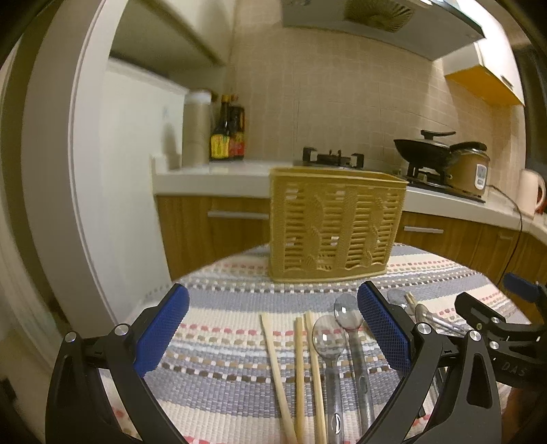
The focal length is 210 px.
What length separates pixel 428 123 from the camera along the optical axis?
0.832m

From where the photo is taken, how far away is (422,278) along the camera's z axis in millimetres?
270

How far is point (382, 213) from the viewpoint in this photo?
249 millimetres

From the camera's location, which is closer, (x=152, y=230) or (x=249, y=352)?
(x=249, y=352)

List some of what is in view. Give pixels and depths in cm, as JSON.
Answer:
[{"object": "striped table", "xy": [222, 370], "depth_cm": 15.2}]

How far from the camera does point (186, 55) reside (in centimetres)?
64.6

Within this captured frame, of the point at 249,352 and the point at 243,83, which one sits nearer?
the point at 249,352

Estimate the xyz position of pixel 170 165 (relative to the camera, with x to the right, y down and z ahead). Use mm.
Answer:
(-278, -154, 508)

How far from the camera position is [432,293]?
0.769 ft

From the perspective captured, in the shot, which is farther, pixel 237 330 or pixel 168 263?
pixel 168 263

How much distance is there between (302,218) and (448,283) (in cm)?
27.4

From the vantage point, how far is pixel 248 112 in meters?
0.918

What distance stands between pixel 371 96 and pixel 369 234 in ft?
3.065

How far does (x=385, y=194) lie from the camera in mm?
239

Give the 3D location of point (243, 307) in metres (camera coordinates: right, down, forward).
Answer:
(-0.035, 0.101, 0.233)

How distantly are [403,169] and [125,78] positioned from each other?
1.183m

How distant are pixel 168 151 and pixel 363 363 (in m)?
0.613

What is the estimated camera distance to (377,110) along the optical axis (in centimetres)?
85.5
